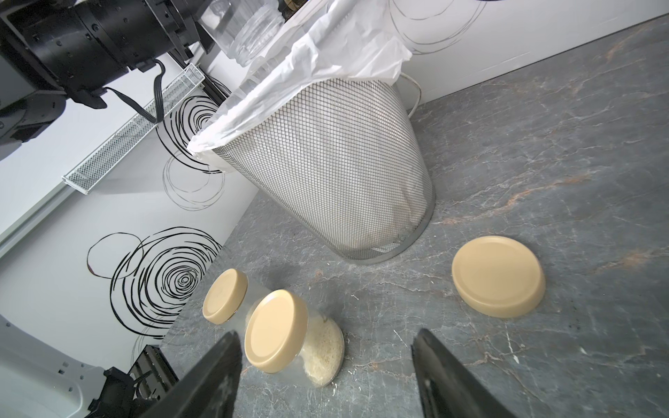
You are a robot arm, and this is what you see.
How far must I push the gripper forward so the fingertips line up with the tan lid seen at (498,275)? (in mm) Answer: 134 mm
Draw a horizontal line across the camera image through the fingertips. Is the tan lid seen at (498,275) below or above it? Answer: above
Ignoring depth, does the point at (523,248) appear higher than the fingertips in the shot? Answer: yes
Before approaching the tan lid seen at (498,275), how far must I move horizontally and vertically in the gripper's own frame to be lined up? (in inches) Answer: right: 7.2 in, down: 3.3 in
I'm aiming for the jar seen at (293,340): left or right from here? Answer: left
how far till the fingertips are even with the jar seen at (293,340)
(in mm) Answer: 104 mm
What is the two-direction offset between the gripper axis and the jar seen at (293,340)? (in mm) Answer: left: 38 mm, down: 145 mm
